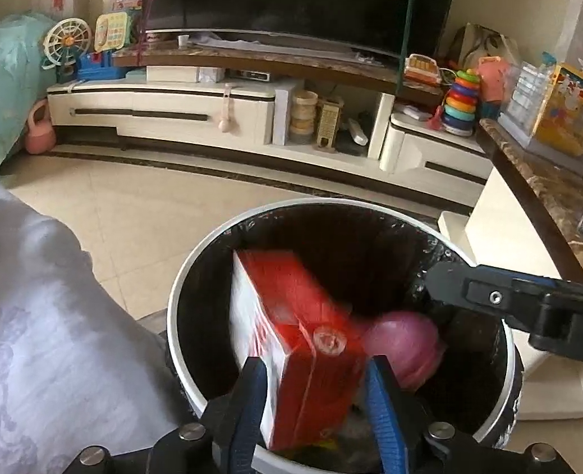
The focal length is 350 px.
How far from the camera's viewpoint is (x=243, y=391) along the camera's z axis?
8.9 centimetres

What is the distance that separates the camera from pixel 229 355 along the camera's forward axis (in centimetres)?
19.4

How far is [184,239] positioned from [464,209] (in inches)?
37.50

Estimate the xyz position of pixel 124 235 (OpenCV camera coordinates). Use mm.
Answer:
(-493, -17, 947)

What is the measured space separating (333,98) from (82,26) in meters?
1.201

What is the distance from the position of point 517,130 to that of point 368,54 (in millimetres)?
641

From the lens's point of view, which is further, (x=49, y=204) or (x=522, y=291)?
(x=49, y=204)

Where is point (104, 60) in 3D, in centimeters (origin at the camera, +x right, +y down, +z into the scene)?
(-78.6, -75.8, 116.8)

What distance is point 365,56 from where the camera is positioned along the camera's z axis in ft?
3.677

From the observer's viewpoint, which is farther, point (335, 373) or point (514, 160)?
point (514, 160)

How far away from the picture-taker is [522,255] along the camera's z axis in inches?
25.93

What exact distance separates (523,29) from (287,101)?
41.08 inches

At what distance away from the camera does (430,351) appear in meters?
0.183

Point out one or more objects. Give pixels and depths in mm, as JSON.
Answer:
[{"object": "table", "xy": [31, 332], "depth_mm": 158}, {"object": "round bin", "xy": [199, 276], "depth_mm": 190}, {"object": "marble counter", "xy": [552, 197], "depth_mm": 481}, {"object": "pouch", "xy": [404, 349], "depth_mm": 182}, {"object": "red milk carton", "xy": [294, 337], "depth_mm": 128}]

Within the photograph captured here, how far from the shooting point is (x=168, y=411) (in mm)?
140

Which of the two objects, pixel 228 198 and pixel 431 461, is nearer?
pixel 431 461

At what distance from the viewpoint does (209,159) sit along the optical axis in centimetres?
127.7

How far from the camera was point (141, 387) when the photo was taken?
5.70 inches
